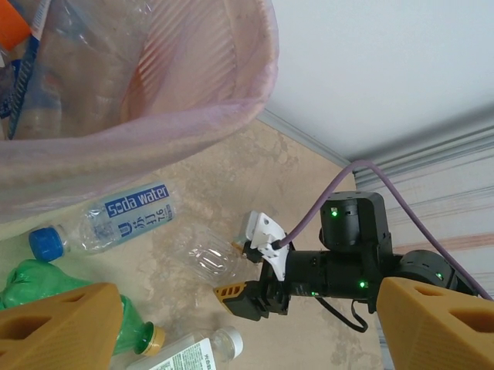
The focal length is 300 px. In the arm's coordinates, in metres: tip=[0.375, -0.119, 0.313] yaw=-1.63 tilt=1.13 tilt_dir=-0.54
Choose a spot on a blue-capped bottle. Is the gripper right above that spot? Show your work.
Blue-capped bottle: pixel (127, 213)
Going straight down, the gripper lands at: (27, 317)
Offset right in the picture ≈ 0.052 m
Offset up in the picture ≈ 0.102 m
Picture right, in the arm's axes = (cos(yaw), sin(yaw)) = (cos(-1.63), sin(-1.63)) = (-0.059, -0.998)
Picture up, in the arm's axes = (-sin(yaw), cos(yaw)) = (0.998, -0.059)
Move = offset right × picture right + offset up × picture up = 0.052 × (-0.059, -0.998) + 0.102 × (0.998, -0.059) = (0.099, -0.058) m
New position = tip + move = (0.375, -0.119) + (0.099, -0.058) = (0.474, -0.177) m
Distance to move = √(0.099² + (-0.058)²) = 0.115 m
Lined up (within 0.02 m)? 0.115 ≥ 0.02, so no
